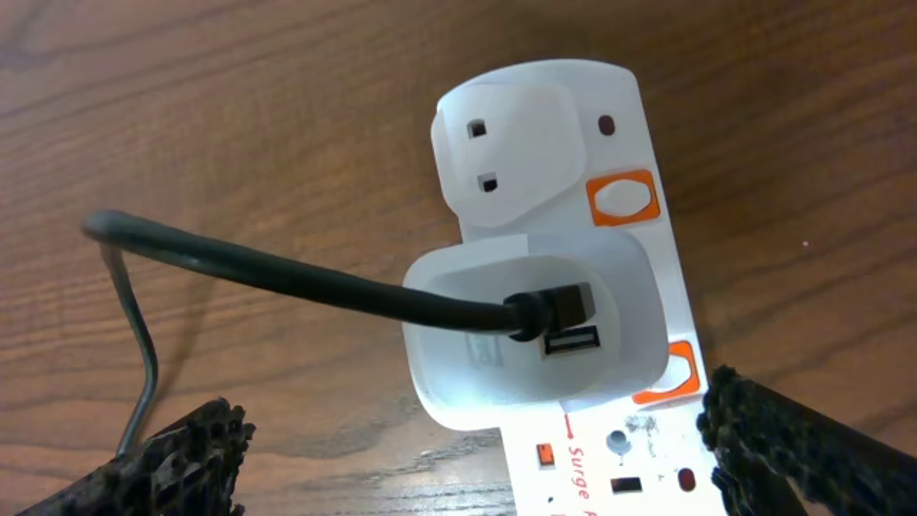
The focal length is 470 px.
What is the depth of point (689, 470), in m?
0.136
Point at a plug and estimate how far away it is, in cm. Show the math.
Location: (507, 134)
Opposite edges: (437, 166), (581, 133)
Apparent size = √((581 − 437)² + (166 − 133)²) = 148 px
True size ≈ 4.7 cm
Distance from the camera = focal length × true size ÷ apparent size = 470 × 4.7 ÷ 148 = 14.9 cm
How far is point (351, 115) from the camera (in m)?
0.197
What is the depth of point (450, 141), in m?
0.153
